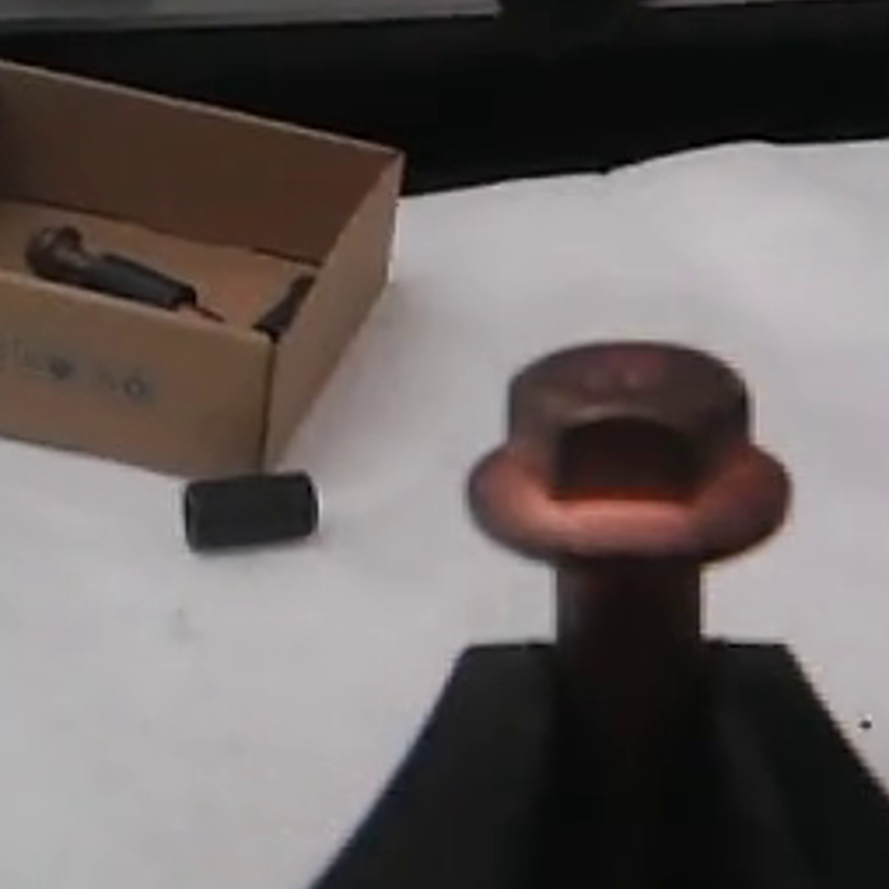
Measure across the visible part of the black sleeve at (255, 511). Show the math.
Real span ~ 3.6 cm
Endpoints: (182, 519), (321, 504)
Span in pixels = sqrt((321 - 182)**2 + (519 - 504)**2) = 140 px
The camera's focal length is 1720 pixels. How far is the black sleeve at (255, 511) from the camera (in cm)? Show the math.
Distance from the camera = focal length * real span / span in pixels = 1720 * 3.6 / 140 = 44.2 cm
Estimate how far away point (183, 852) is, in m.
0.36
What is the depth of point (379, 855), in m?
0.09
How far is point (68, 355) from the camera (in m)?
0.47
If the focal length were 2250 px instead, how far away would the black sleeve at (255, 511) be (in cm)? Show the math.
Distance from the camera = focal length * real span / span in pixels = 2250 * 3.6 / 140 = 57.9 cm
